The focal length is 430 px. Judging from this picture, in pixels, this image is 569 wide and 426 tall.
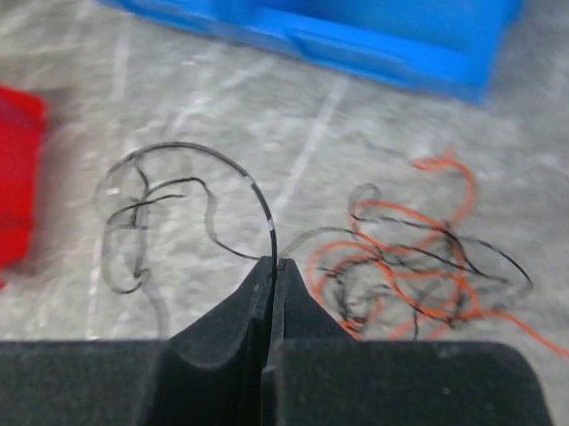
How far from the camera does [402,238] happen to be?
0.884 feet

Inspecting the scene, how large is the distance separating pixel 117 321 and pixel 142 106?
0.580 ft

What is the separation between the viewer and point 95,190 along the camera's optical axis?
36.9 cm

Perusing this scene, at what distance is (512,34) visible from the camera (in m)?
0.255

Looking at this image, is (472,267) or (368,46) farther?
(472,267)

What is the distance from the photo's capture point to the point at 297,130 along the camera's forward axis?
0.303 m

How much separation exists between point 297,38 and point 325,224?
4.64 inches

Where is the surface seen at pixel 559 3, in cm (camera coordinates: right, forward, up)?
(16.1, 24.6, 12.2)

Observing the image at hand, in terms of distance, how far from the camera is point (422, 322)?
0.856 ft

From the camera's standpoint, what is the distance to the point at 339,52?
9.70 inches

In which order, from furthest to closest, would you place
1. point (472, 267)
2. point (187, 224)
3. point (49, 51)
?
point (49, 51)
point (187, 224)
point (472, 267)

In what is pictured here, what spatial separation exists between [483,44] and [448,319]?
154 millimetres

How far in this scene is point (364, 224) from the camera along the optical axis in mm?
279

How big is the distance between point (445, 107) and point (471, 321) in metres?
0.130

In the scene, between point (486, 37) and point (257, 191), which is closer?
point (486, 37)

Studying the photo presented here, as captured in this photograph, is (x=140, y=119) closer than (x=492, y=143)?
No

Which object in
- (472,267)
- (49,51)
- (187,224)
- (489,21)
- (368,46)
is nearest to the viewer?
(489,21)

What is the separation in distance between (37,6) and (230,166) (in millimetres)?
275

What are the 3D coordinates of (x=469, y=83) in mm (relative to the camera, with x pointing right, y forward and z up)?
(91, 210, 64)

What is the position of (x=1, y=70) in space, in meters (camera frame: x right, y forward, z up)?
(-0.280, 0.428, 0.141)

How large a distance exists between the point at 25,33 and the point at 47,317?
0.272m

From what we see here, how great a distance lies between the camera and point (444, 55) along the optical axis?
214 mm

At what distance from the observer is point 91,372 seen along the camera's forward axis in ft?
0.105
